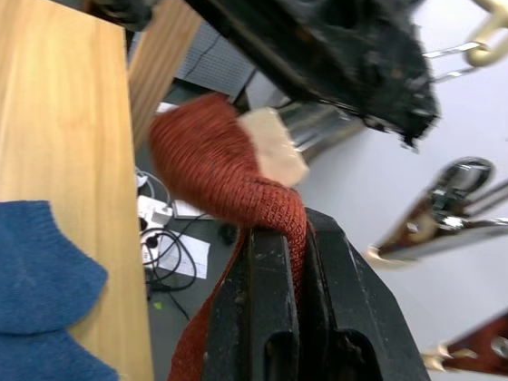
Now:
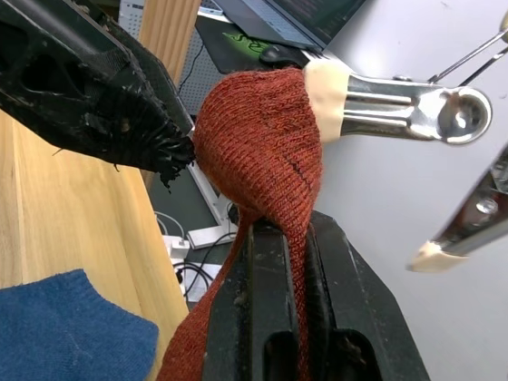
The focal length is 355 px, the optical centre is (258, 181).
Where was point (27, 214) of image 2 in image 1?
[8, 138]
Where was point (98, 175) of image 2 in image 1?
[88, 117]
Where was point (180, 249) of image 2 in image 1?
[163, 214]
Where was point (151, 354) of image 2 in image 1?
[94, 296]
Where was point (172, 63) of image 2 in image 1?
[187, 25]
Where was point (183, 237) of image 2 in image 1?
[168, 204]
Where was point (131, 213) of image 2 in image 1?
[111, 161]
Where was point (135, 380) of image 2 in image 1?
[71, 316]
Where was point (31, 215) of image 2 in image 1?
[11, 139]
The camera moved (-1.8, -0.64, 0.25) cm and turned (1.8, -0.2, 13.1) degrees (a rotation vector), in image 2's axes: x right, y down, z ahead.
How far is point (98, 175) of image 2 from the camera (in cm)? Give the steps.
In image 1: (88, 117)
Lens distortion: small
Without the rotation = (88, 117) rotated by (-1.8, 0.2, -13.1) degrees = (81, 168)
Parallax in x = 81 - 98 = -17 px
Pixels from centre = 81 - 258 = -177 px
Depth = (focal length * move right - pixels from centre * move ahead) / parallax = (355 * (-1.8) - (-177) * 0.25) / (-17) = (-639 - (-44.25)) / (-17) = -594.75 / (-17) = 35.0 cm
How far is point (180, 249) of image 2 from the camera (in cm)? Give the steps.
In image 1: (163, 214)
Lens distortion: small
Without the rotation = (163, 214) rotated by (-1.8, 0.2, -13.1) degrees = (175, 246)
Parallax in x = 175 - 180 = -5 px, too small to triangulate
Depth by eye ≈ 99.0 cm
